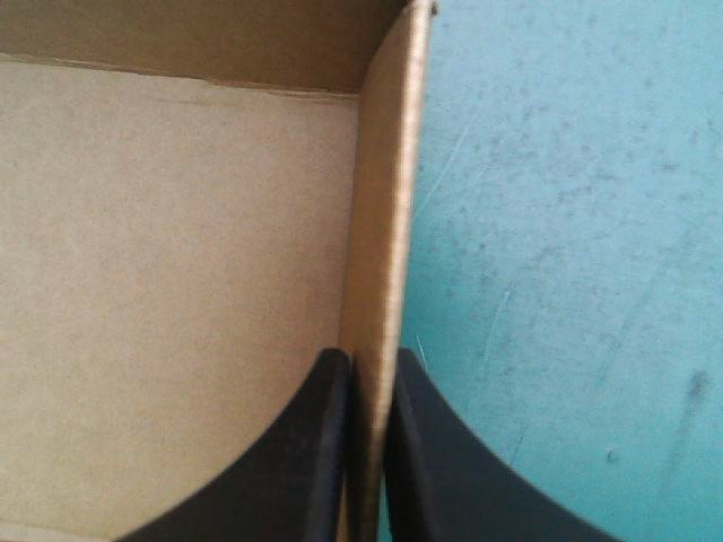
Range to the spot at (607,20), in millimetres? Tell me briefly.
Maybe 184mm.
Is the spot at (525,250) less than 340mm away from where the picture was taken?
Yes.
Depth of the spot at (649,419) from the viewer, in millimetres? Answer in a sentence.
The spot at (649,419) sits about 193mm away.
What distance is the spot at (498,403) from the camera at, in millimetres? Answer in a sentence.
It's roughly 195mm from the lens.
